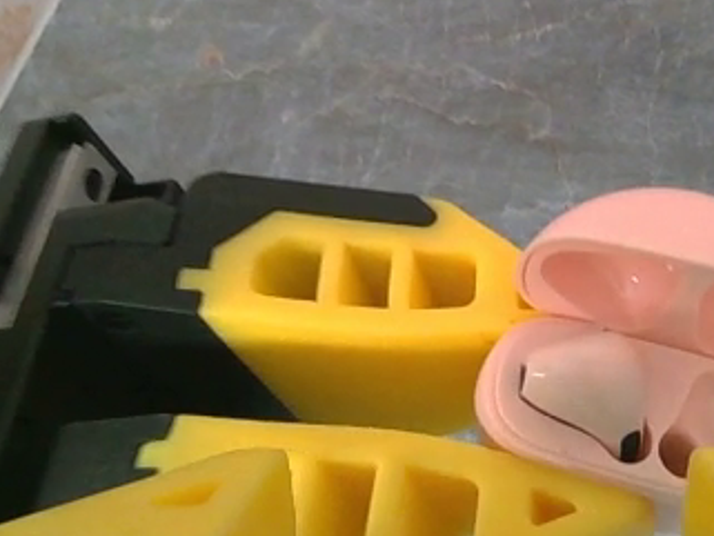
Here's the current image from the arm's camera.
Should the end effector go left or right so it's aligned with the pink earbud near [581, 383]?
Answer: right
